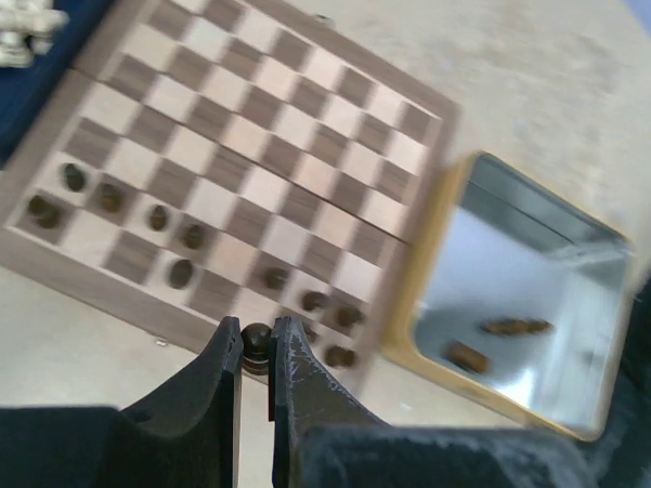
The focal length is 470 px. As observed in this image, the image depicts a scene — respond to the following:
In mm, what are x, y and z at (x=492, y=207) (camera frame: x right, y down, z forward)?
(154, -34, 446)

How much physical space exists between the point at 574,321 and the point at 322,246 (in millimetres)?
258

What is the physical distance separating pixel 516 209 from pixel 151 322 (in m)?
0.34

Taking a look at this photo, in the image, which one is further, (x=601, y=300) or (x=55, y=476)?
(x=601, y=300)

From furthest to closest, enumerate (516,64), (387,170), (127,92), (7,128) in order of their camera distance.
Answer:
(516,64) → (387,170) → (127,92) → (7,128)

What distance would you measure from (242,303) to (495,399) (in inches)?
8.26

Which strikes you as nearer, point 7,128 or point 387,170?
point 7,128

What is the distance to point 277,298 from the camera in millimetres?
337

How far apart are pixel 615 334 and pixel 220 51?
39.7 cm

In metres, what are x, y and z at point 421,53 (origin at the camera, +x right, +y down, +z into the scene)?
(0.092, -0.183, 0.457)

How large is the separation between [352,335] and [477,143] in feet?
0.77

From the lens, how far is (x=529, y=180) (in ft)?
1.33

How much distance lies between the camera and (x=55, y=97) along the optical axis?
0.31 meters

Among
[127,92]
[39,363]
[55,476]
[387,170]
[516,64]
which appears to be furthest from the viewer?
[516,64]

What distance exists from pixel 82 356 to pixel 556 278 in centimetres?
41.6

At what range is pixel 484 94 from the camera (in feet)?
1.56

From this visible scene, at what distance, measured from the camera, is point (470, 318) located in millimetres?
416

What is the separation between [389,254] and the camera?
0.38m

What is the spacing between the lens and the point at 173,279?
12.38 inches

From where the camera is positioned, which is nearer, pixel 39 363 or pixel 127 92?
pixel 39 363

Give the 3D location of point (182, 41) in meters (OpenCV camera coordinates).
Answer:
(-0.109, -0.154, 0.348)

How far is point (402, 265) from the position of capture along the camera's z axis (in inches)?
14.86

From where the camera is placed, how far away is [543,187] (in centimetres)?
40.6
